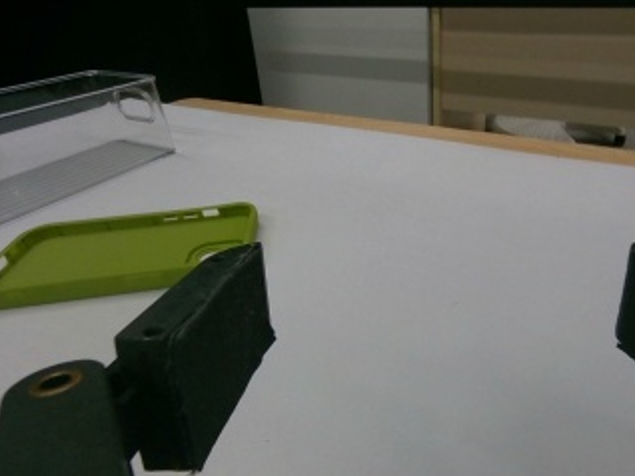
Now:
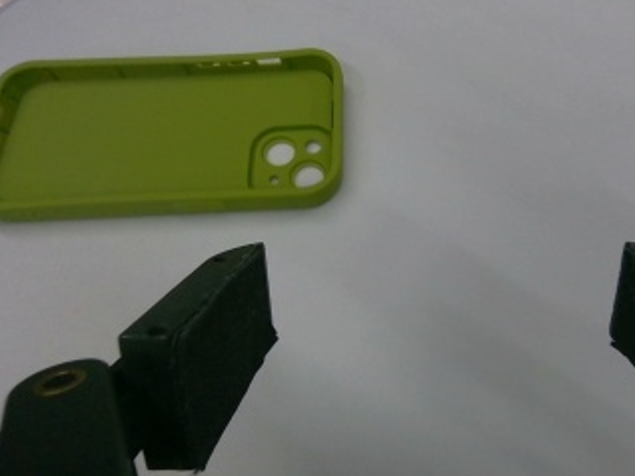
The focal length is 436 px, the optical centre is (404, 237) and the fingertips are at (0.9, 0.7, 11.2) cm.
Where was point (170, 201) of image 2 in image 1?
[124, 279]
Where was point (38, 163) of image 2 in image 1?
[32, 275]
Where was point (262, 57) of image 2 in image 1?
[206, 209]
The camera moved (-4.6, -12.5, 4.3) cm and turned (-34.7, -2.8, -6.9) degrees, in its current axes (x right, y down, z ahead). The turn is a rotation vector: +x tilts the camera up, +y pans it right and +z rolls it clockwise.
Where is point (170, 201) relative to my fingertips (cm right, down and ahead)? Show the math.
Match in image 1: (124, 279)
Lens distortion: small
Corrected for the turn = (124, 279) rotated by (34.7, 2.8, 6.9) degrees = (125, -43)
Disparity in y = -43 − 201 = -244 px
Pixels from centre = -43 − 237 = -280 px
Depth = (focal length × move down − pixels from centre × move ahead) / disparity = (436 × (-12.5) − (-280) × 4.3) / (-244) = (-5450 − (-1204)) / (-244) = -4246 / (-244) = 17.4 cm
Right of the camera = (x − centre x) × depth / focal length = (170 − 404) × 17.4 / 436 = -9.3 cm
Down from the camera = (y − centre y) × depth / focal length = (201 − 237) × 17.4 / 436 = -1.4 cm
Offset = (right, down, depth) − fingertips = (-9.3, -1.4, 17.4) − (0.9, 0.7, 11.2) = (-10.2, -2.1, 6.2) cm
Is that point where the fingertips would close? no
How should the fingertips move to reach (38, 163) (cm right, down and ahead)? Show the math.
Match in image 1: (32, 275)
Lens distortion: small
Corrected for the turn = (32, 275) rotated by (34.7, 2.8, 6.9) degrees = (21, -61)
Disparity in y = -61 − 163 = -224 px
Pixels from centre = -61 − 237 = -298 px
Depth = (focal length × move down − pixels from centre × move ahead) / disparity = (436 × (-12.5) − (-298) × 4.3) / (-224) = (-5450 − (-1281.4)) / (-224) = -4168.6 / (-224) = 18.6 cm
Right of the camera ≈ -15.8 cm
Down from the camera ≈ -3.2 cm
Offset = (right, down, depth) − fingertips = (-15.8, -3.2, 18.6) − (0.9, 0.7, 11.2) = (-16.7, -3.9, 7.4) cm
Is that point where the fingertips would close? no
